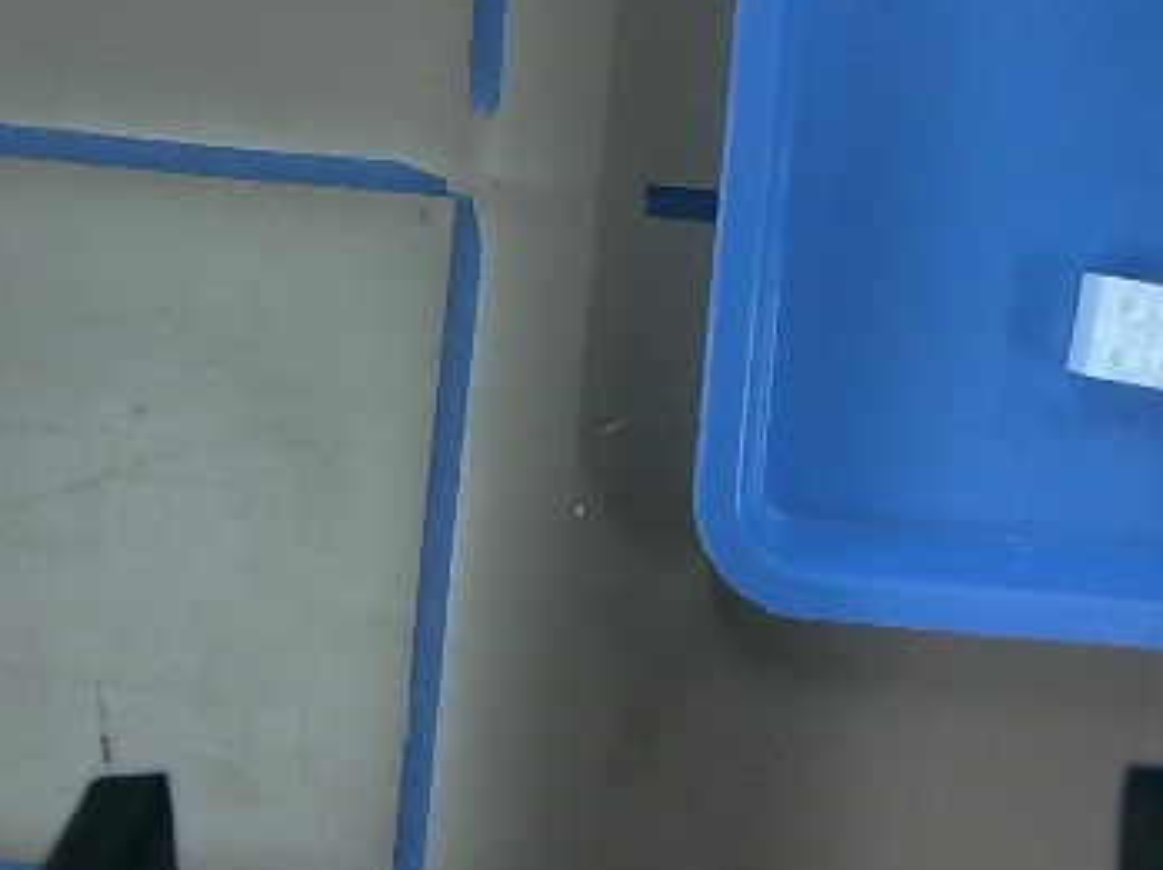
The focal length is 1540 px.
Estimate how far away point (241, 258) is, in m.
0.504
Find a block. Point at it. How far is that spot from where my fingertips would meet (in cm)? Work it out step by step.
Where the fingertips would meet: pixel (654, 786), depth ~ 16.0 cm
Block: pixel (1138, 328), depth ~ 48.0 cm
Forward = object depth - fingertip depth = 48.0 - 16.0 = 32.0 cm
Right of the fingertips ~ 17.4 cm
Down from the fingertips ~ -2.6 cm
Distance = sqrt(forward**2 + right**2 + down**2) = sqrt(32.0**2 + 17.4**2 + (-2.6)**2) = 36.5 cm
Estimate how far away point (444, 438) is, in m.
0.504
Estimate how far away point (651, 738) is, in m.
0.507
